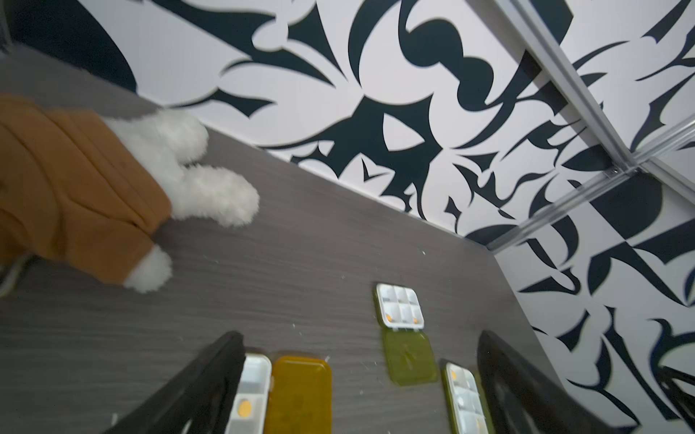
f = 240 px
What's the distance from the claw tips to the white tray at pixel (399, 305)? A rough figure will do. 35 cm
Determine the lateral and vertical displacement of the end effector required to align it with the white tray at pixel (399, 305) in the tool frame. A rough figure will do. 8 cm right and 24 cm down
